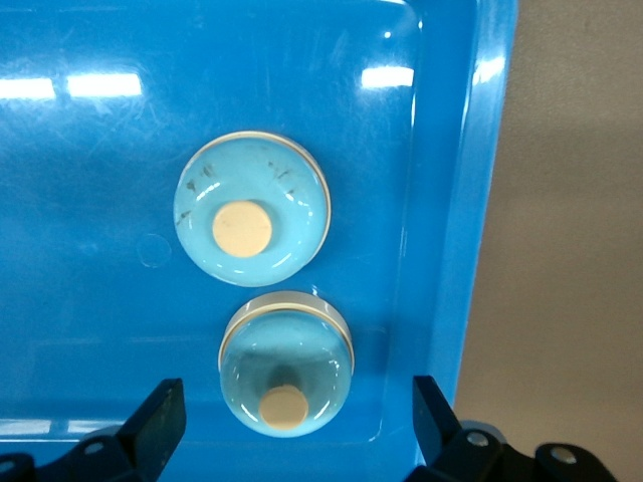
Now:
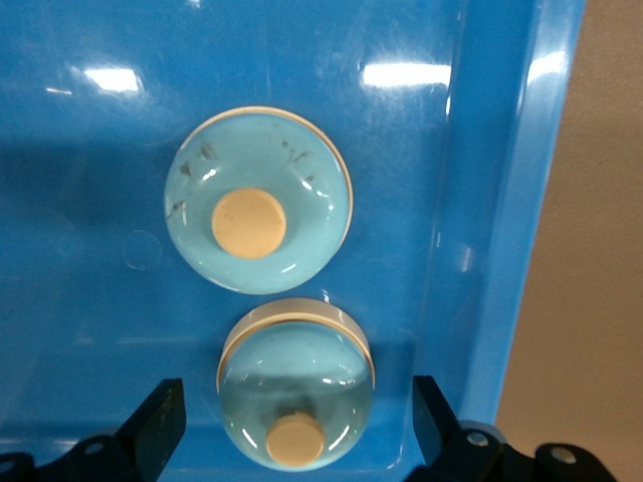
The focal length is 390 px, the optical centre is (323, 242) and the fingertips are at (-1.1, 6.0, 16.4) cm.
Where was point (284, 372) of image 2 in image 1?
[274, 352]
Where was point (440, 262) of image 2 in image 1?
[408, 259]
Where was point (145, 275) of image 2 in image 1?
[157, 272]
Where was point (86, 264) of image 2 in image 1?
[107, 263]
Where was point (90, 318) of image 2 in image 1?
[110, 309]
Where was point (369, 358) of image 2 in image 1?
[348, 342]
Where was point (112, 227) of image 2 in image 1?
[128, 232]
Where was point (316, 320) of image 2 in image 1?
[303, 309]
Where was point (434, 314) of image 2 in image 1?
[404, 304]
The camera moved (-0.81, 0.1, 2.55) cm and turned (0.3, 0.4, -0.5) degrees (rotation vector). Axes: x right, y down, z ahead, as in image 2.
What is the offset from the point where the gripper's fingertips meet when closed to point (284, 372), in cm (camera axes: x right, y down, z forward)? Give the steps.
Match in image 1: (274, 352)
Lens distortion: small
With the camera's turn undone = (274, 352) rotated by (-0.3, -0.4, 0.5) degrees = (270, 354)
Parallax in y = 354 - 372 = -18 px
Pixels from centre = 354 - 242 = 112 px
Depth = (focal length * move down - pixels from centre * move ahead) / parallax = (390 * 0.1 - 112 * 2.55) / (-18) = (39 - 285.6) / (-18) = -246.6 / (-18) = 13.7 cm
Right of the camera = (x - centre x) * depth / focal length = (284 - 323) * 13.7 / 390 = -1.4 cm
Down from the camera = (y - centre y) * depth / focal length = (372 - 242) * 13.7 / 390 = 4.6 cm
From the fingertips = (right, down, depth) - fingertips = (-1.4, 4.6, 13.7) - (-1.1, 6.0, 16.4) = (-0.3, -1.4, -2.7) cm
Between the fingers? maybe
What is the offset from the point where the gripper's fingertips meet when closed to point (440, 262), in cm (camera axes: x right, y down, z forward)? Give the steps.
Match in image 1: (408, 259)
Lens distortion: small
With the camera's turn undone = (408, 259) rotated by (-0.3, -0.4, 0.5) degrees = (405, 262)
Parallax in x = 405 - 440 = -35 px
Pixels from centre = 405 - 323 = 82 px
Depth = (focal length * move right - pixels from centre * move ahead) / parallax = (390 * (-0.81) - 82 * 2.55) / (-35) = (-315.9 - 209.1) / (-35) = -525 / (-35) = 15.0 cm
Right of the camera = (x - centre x) * depth / focal length = (440 - 323) * 15.0 / 390 = 4.5 cm
Down from the camera = (y - centre y) * depth / focal length = (262 - 242) * 15.0 / 390 = 0.8 cm
From the fingertips = (right, down, depth) - fingertips = (4.5, 0.8, 15.0) - (-1.1, 6.0, 16.4) = (5.6, -5.2, -1.4) cm
Between the fingers? no
